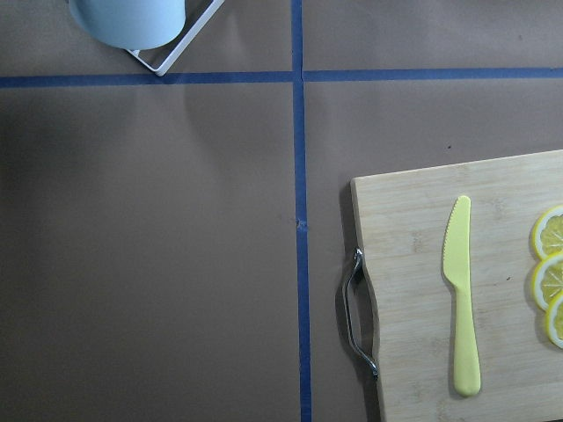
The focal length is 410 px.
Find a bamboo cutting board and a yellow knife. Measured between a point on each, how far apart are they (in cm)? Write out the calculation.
Bamboo cutting board: pixel (401, 208), depth ≈ 35.6 cm
Yellow knife: pixel (456, 241), depth ≈ 35.5 cm
Difference across the image ≈ 5.5 cm
Depth difference = 35.6 - 35.5 = 0.1 cm
Distance = sqrt(difference across the image^2 + depth difference^2) = sqrt(5.5^2 + 0.1^2) = 5.5 cm
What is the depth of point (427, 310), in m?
0.356
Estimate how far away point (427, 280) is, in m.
0.356
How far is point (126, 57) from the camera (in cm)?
36.3
